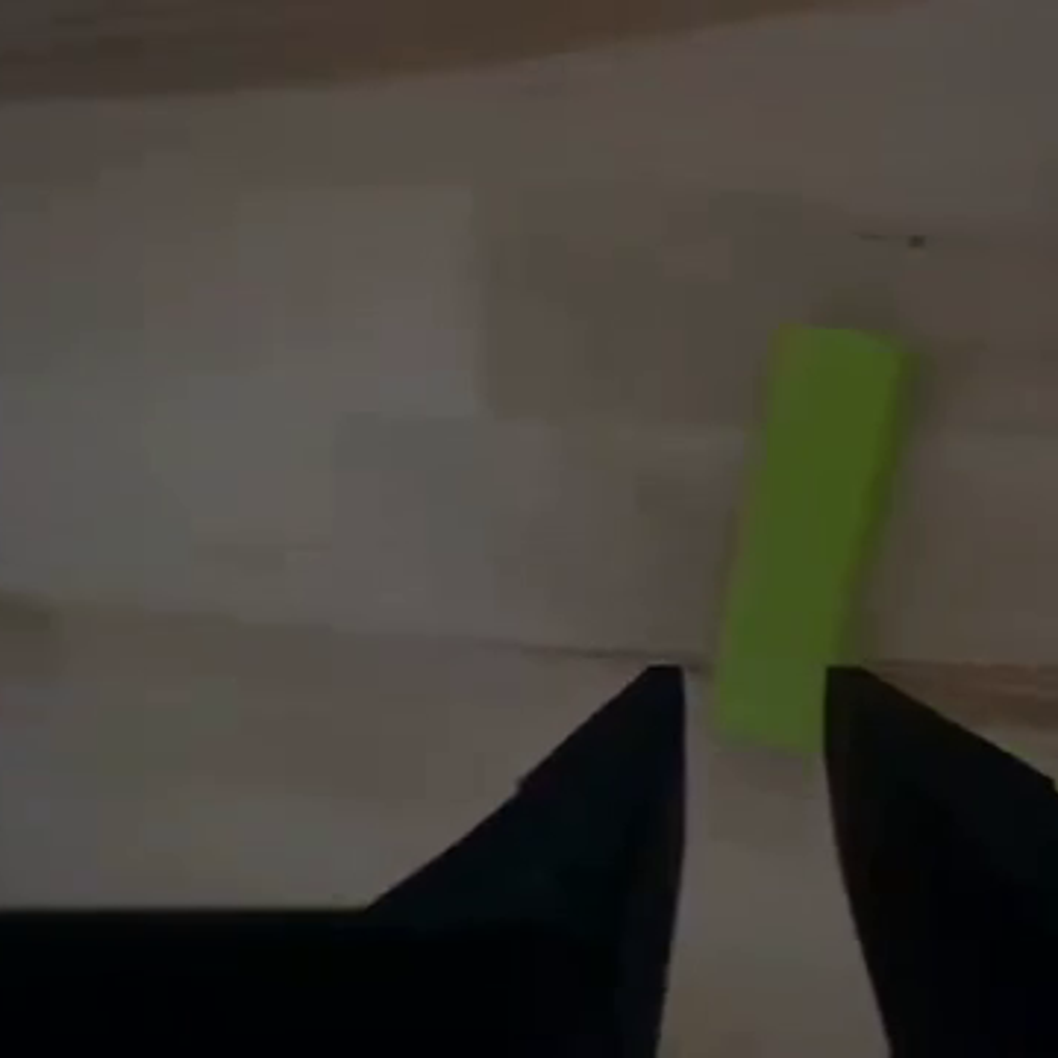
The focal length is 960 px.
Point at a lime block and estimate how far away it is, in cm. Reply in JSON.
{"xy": [809, 530], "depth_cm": 17.4}
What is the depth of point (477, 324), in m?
0.194
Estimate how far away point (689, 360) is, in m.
0.187
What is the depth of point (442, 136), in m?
0.190
